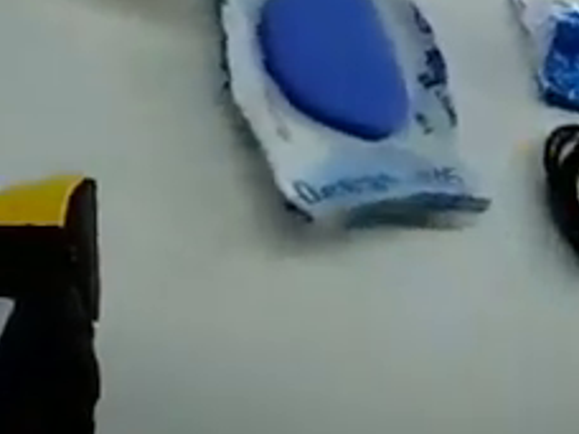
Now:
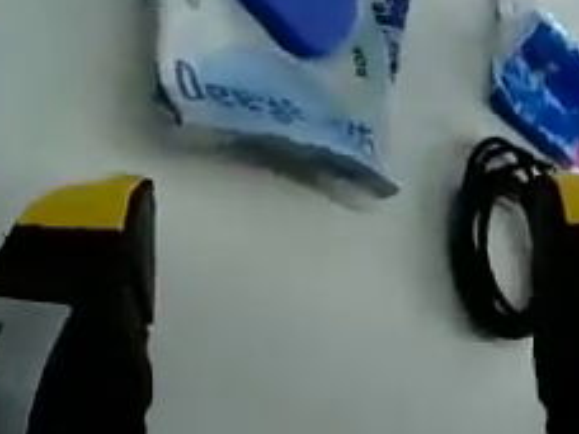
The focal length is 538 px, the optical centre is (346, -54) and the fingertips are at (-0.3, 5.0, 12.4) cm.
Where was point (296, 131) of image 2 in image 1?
[396, 192]
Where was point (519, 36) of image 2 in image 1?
[547, 40]
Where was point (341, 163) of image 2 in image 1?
[438, 201]
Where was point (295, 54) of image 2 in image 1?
[375, 139]
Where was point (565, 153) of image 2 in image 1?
out of view
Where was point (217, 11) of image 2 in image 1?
[306, 136]
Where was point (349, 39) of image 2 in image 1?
[410, 110]
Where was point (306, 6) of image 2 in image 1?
[367, 102]
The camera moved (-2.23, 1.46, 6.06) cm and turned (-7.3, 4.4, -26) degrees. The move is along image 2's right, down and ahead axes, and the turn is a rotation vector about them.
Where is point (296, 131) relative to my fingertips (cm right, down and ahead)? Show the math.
Same point in image 1: (396, 192)
Lens distortion: too large to triangulate
Depth ≈ 16.3 cm
Right of the camera ≈ -1.6 cm
Down from the camera ≈ 5.9 cm
Offset = (right, down, depth) - fingertips = (-1.6, 5.9, 16.3) - (-0.3, 5.0, 12.4) = (-1.3, 0.9, 3.9) cm
If I closed now, would that point be between the fingertips? no
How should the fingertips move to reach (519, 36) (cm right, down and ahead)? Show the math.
Same point in image 1: (547, 40)
Lens distortion: large, but it has little effect on this depth
With the camera's turn undone = (547, 40) rotated by (7.3, -4.4, 26) degrees = (455, 37)
Shift in x = 455 - 519 = -64 px
Pixels from centre = 455 - 346 = 109 px
Depth = (focal length * move right - pixels from centre * move ahead) / shift = (538 * (-2.23) - 109 * 6.06) / (-64) = (-1199.74 - 660.54) / (-64) = -1860.28 / (-64) = 29.1 cm
Right of the camera ≈ 9.8 cm
Down from the camera ≈ 5.1 cm
Offset = (right, down, depth) - fingertips = (9.8, 5.1, 29.1) - (-0.3, 5.0, 12.4) = (10.1, 0.1, 16.7) cm
If I closed now, would that point be between the fingertips? no
